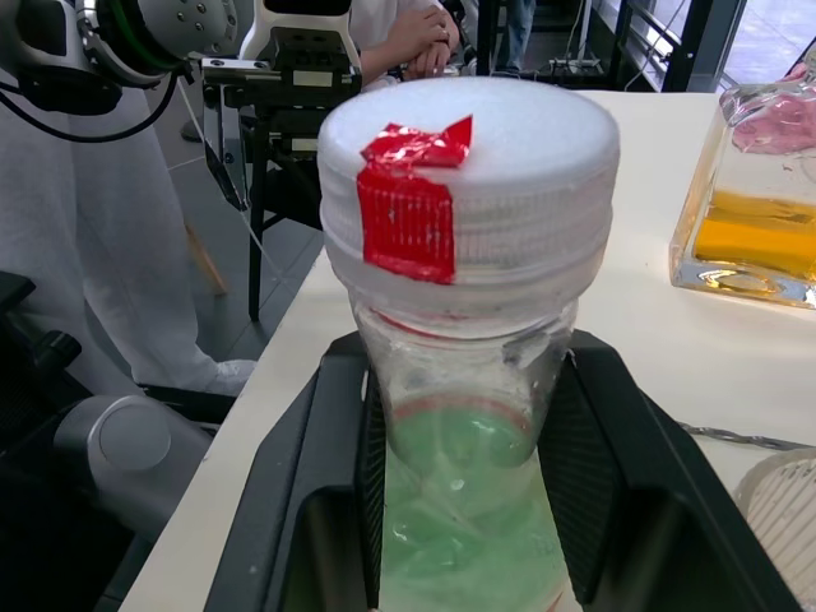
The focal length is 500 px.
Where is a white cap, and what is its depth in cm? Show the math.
Position in the image: (542, 198)
Edge pixels: (323, 196), (611, 196)
Span in pixels = 611 − 323 = 288 px
Physical span ≈ 3.4 cm
Distance = focal length × physical span ÷ span in pixels = 500 × 3.4 ÷ 288 = 5.9 cm
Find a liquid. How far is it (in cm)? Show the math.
Position in the image: (746, 230)
Edge pixels: (754, 266), (768, 198)
Span in pixels = √((768 − 754)² + (266 − 198)²) = 69 px
Physical span ≈ 4.3 cm
Distance = focal length × physical span ÷ span in pixels = 500 × 4.3 ÷ 69 = 31.2 cm
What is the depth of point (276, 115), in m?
0.244
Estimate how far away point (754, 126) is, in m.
0.278
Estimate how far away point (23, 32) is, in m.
0.267
